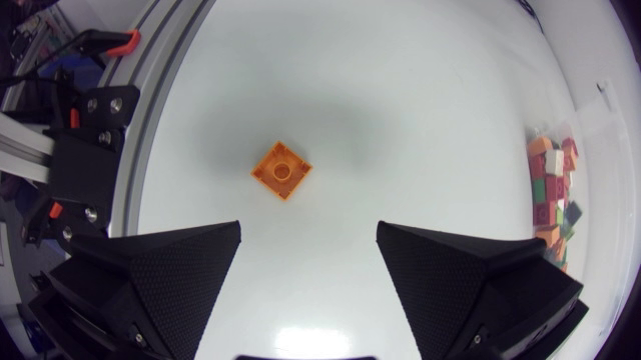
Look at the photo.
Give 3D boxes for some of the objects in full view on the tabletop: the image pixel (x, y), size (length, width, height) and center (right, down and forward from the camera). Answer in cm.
1. orange toy brick: [280, 170], [3.2, 3.1, 2.2], [-2.9, -0.6, 16.7] cm

